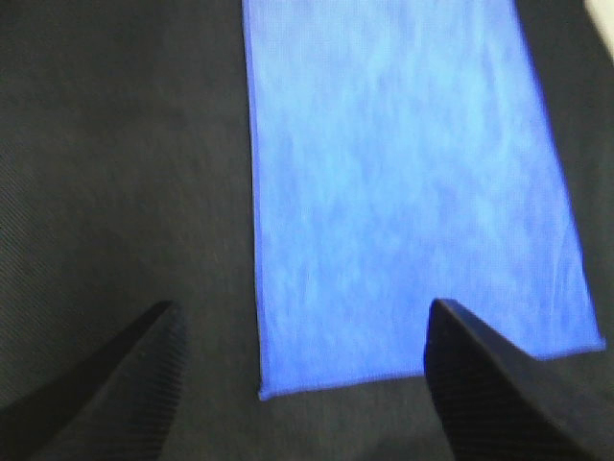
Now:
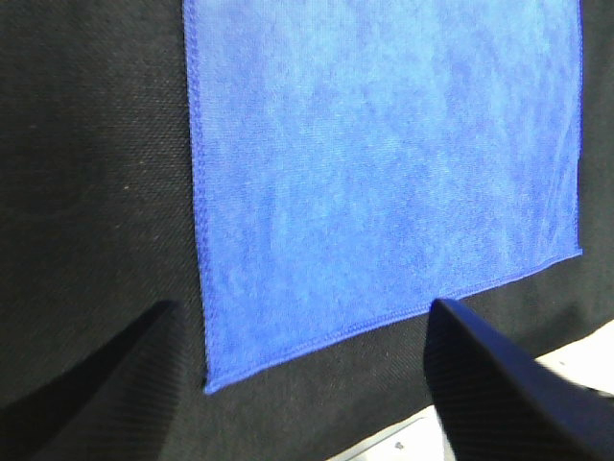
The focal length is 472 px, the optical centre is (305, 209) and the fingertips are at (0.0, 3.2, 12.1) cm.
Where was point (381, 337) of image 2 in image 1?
[399, 386]
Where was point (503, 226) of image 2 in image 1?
[509, 310]
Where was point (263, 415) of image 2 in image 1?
[302, 427]
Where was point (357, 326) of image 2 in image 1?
[377, 371]
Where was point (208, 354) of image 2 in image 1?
[261, 369]
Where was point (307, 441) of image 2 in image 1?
[339, 459]
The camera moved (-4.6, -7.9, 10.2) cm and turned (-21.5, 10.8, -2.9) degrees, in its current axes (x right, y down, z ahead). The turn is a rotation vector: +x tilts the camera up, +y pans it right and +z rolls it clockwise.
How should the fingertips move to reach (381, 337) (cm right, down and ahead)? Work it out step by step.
In image 1: (399, 386)
Lens distortion: small
With the camera's turn undone = (399, 386) rotated by (21.5, -10.8, 2.9) degrees = (301, 201)
Parallax in y = 201 − 337 = -136 px
Pixels from centre = 201 − 209 = -8 px
Depth = (focal length × move down − pixels from centre × move ahead) ÷ parallax = (472 × (-7.9) − (-8) × 10.2) ÷ (-136) = (-3728.8 − (-81.6)) ÷ (-136) = -3647.2 ÷ (-136) = 26.8 cm
Right of the camera = (x − centre x) × depth ÷ focal length = (381 − 305) × 26.8 ÷ 472 = 4.3 cm
Down from the camera = (y − centre y) × depth ÷ focal length = (337 − 209) × 26.8 ÷ 472 = 7.3 cm
Offset = (right, down, depth) − fingertips = (4.3, 7.3, 26.8) − (0.0, 3.2, 12.1) = (4.3, 4.1, 14.7) cm
Would closing now pinch that exact spot? no
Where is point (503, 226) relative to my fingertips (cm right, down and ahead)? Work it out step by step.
In image 1: (509, 310)
Lens distortion: small
With the camera's turn undone = (509, 310) rotated by (21.5, -10.8, 2.9) degrees = (407, 137)
Parallax in x = 407 − 503 = -96 px
Pixels from centre = 407 − 305 = 102 px
Depth = (focal length × move right − pixels from centre × move ahead) ÷ parallax = (472 × (-4.6) − 102 × 10.2) ÷ (-96) = (-2171.2 − 1040.4) ÷ (-96) = -3211.6 ÷ (-96) = 33.5 cm
Right of the camera = (x − centre x) × depth ÷ focal length = (503 − 305) × 33.5 ÷ 472 = 14.1 cm
Down from the camera = (y − centre y) × depth ÷ focal length = (226 − 209) × 33.5 ÷ 472 = 1.2 cm
Offset = (right, down, depth) − fingertips = (14.1, 1.2, 33.5) − (0.0, 3.2, 12.1) = (14.1, -2.0, 21.4) cm
Would closing now pinch that exact spot? no
